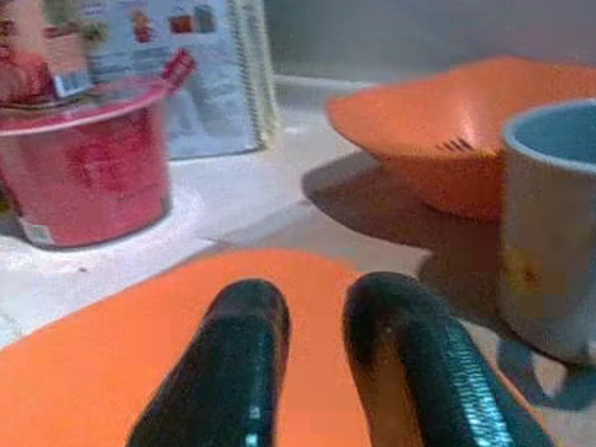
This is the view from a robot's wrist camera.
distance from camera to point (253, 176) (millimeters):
457
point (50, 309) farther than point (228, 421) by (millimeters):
246
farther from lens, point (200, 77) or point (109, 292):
point (200, 77)
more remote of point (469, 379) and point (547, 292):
point (547, 292)
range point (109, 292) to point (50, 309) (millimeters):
32
